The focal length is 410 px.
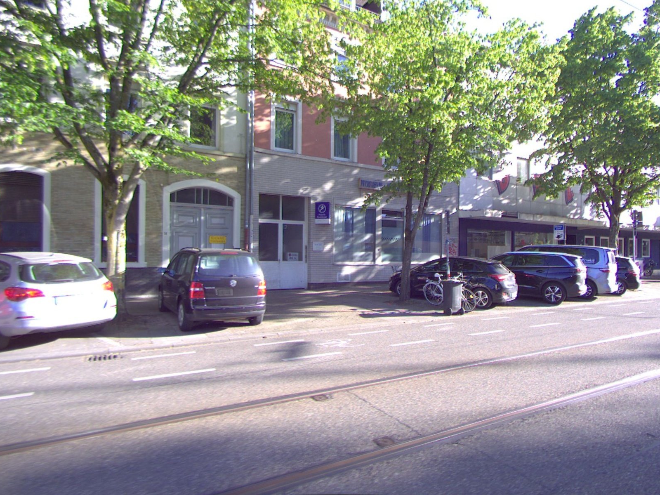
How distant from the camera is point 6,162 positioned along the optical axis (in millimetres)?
11587

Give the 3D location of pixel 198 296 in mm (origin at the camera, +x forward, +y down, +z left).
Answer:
(7865, 911, 2517)

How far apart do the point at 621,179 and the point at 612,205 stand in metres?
2.76

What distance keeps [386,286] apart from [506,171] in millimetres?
10920

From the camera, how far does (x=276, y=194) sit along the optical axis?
55.4 ft

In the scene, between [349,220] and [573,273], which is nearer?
[573,273]

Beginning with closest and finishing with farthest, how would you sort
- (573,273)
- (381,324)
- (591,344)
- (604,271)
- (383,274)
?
(591,344), (381,324), (573,273), (604,271), (383,274)

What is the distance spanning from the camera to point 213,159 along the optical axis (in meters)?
14.4

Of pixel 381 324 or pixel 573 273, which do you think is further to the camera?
pixel 573 273

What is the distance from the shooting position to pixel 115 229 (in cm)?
876

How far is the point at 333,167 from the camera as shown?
16.7 meters

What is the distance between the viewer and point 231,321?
30.5ft

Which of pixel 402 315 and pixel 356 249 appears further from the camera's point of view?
pixel 356 249

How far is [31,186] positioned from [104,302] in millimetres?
7024

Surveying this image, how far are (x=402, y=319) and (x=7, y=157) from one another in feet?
38.2

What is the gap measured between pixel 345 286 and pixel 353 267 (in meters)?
1.02

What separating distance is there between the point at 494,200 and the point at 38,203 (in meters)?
19.6

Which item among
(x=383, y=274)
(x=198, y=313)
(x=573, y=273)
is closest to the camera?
(x=198, y=313)

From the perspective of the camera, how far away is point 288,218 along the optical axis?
18.2 metres

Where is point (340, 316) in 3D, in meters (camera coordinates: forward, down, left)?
(10.21, 1.67, -0.25)

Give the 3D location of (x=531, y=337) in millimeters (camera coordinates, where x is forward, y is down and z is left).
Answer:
(7399, 1601, -3721)

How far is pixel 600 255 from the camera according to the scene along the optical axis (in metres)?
14.4

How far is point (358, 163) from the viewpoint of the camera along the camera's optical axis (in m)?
17.2
